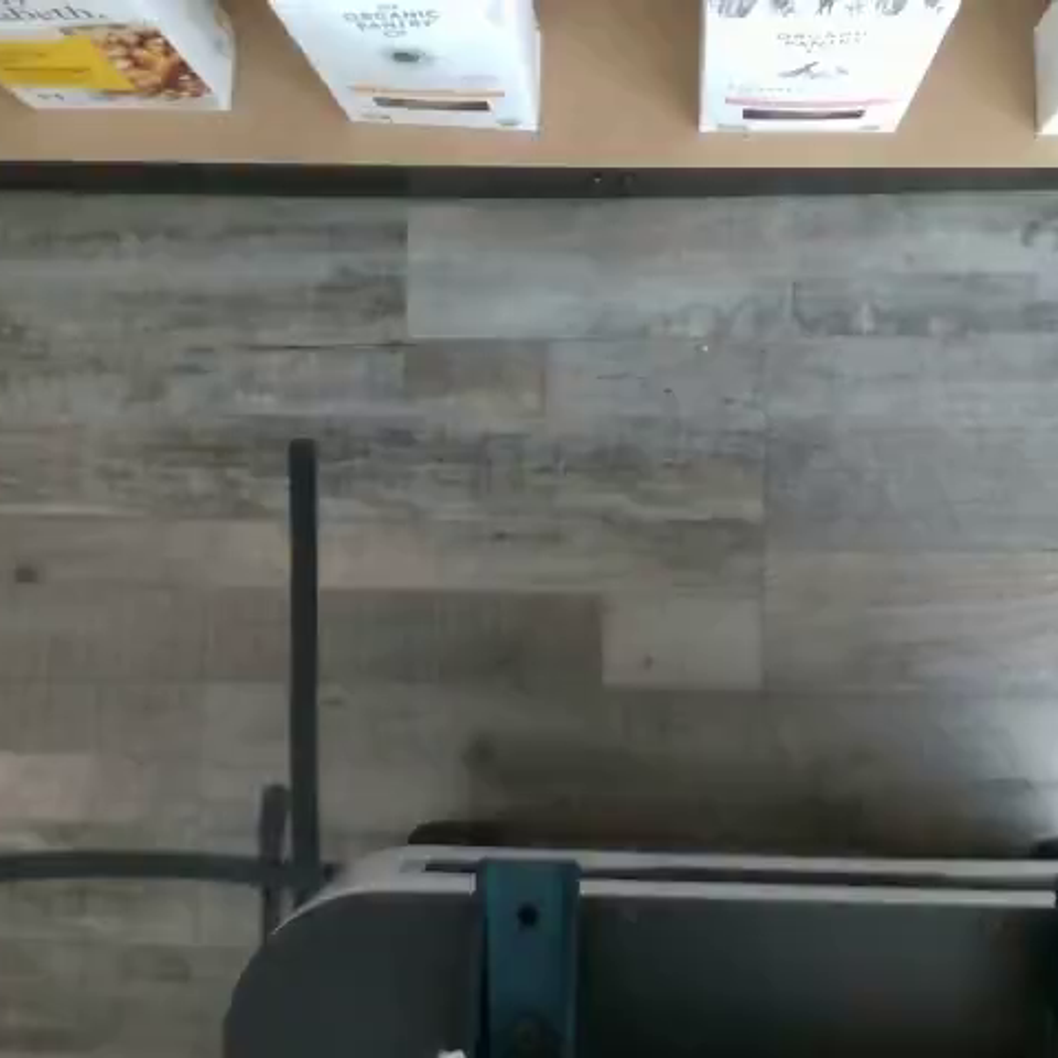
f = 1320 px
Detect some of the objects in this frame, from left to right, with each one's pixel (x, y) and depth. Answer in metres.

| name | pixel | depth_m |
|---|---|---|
| white cardboard box | [415, 62] | 0.736 |
| white cardboard box | [765, 65] | 0.703 |

